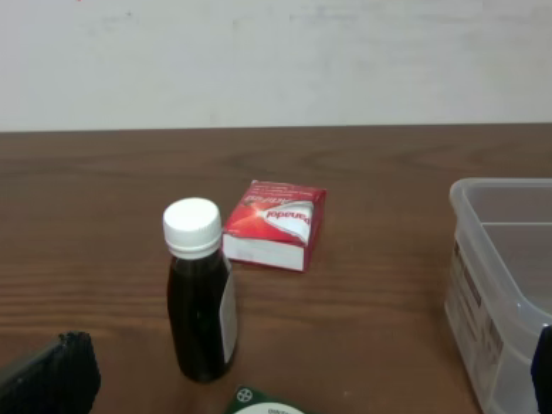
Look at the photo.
The way the bottle must go, vertically in the frame, to land at the red box seen at (x=277, y=216) is up.
To come in line with the gripper, the bottle has to travel across the image to the right.
Decreasing the gripper's distance from the red box seen at (x=277, y=216) requires a lateral move to the left.
Pushing the bottle to the red box seen at (x=277, y=216) moves it, in depth from the camera, farther
